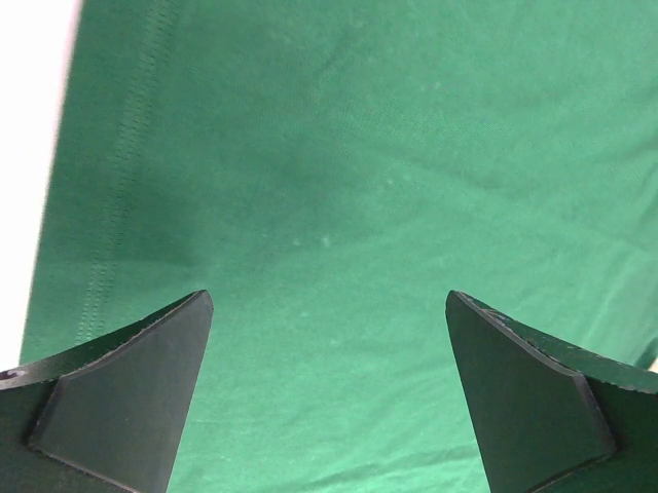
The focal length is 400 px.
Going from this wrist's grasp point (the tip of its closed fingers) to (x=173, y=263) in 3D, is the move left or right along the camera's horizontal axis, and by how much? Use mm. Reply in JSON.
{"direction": "left", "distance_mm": 59}

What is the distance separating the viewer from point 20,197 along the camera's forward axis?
0.123 metres

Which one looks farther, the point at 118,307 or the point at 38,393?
the point at 118,307

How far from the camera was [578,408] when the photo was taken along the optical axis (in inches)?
2.74

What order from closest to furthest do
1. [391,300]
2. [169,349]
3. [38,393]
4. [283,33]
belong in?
[38,393] → [169,349] → [283,33] → [391,300]

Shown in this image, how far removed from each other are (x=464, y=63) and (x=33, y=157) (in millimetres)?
170

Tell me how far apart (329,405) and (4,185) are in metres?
0.179

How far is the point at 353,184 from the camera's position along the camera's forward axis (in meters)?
0.178

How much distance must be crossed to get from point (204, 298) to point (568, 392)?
11.2 centimetres

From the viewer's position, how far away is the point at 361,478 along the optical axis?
0.271 meters

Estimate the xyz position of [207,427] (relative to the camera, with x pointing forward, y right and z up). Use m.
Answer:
(0.191, -0.059, -0.083)

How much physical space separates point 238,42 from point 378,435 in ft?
0.777

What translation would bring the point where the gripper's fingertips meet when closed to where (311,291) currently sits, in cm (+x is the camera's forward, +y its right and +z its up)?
(3.9, -0.8, -0.1)

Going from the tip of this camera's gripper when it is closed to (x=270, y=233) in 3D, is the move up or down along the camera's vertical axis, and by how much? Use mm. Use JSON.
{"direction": "up", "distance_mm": 25}

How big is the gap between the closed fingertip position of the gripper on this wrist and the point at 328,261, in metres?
0.039

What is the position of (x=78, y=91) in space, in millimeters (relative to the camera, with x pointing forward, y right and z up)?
(119, -76, 48)

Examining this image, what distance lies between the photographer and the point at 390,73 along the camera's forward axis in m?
0.165

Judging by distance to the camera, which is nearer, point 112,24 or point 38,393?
point 38,393

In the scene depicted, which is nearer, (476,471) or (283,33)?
(283,33)

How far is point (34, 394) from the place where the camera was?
0.203 ft

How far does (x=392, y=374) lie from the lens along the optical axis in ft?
0.796

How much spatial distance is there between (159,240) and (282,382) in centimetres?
9.6

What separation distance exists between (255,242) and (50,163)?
0.074 m

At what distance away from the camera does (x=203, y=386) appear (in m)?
0.181

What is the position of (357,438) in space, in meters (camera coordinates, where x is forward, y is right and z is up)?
(0.251, 0.016, -0.116)

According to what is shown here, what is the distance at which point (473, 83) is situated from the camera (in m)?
0.186

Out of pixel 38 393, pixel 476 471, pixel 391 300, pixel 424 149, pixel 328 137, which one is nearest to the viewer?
pixel 38 393
